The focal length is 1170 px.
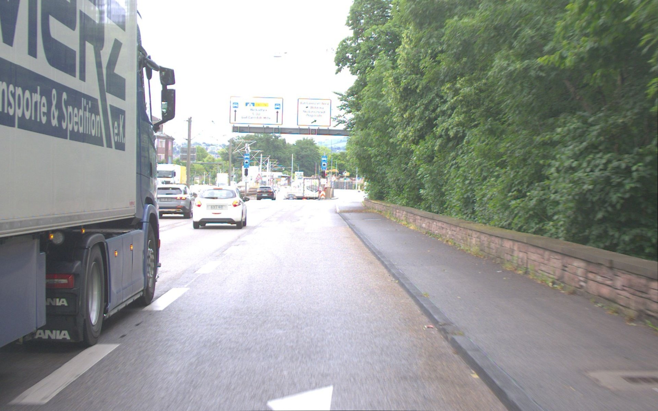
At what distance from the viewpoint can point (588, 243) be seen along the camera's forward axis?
53.8ft

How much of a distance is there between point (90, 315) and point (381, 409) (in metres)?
3.57

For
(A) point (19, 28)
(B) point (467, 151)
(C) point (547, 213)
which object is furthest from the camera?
(B) point (467, 151)

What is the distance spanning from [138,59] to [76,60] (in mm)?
4129

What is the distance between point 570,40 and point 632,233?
9.91 feet

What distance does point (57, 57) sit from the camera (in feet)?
28.5

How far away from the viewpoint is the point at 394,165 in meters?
60.5

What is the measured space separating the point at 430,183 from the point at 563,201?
27.6m

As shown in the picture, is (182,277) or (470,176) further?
(470,176)

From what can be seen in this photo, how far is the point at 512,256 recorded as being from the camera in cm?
2085

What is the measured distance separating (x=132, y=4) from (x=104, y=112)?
6.58 ft

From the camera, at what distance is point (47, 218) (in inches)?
334

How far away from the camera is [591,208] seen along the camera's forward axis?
58.5ft

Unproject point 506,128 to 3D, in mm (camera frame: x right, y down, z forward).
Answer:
(3538, -1435, 23180)

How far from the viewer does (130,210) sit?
1205cm

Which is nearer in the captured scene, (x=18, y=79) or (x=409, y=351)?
(x=18, y=79)

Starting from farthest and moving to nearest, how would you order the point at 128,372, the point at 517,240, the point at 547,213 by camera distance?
the point at 547,213
the point at 517,240
the point at 128,372

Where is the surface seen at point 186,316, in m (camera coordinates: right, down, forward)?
(-1.59, 1.31, 13.39)

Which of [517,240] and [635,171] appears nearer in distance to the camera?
[635,171]

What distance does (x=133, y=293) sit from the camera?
1237 cm

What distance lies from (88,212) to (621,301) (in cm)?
634

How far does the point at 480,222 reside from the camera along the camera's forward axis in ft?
83.6

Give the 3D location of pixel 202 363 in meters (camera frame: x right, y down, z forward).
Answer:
(-1.07, 1.38, 10.05)
